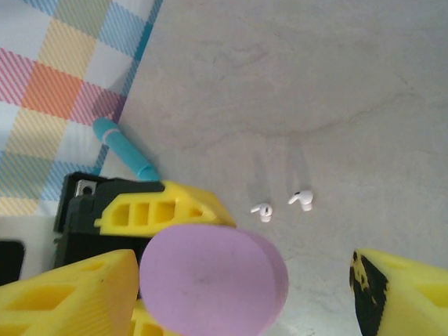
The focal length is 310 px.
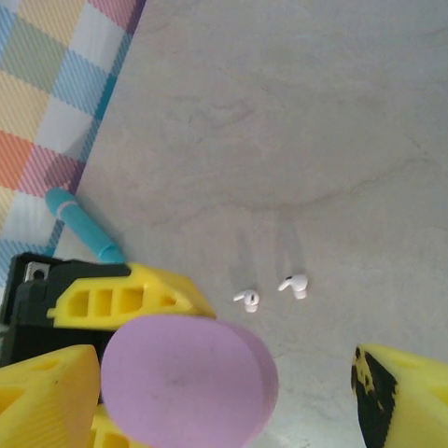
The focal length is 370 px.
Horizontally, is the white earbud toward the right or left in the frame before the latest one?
right
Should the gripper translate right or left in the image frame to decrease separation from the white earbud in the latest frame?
right
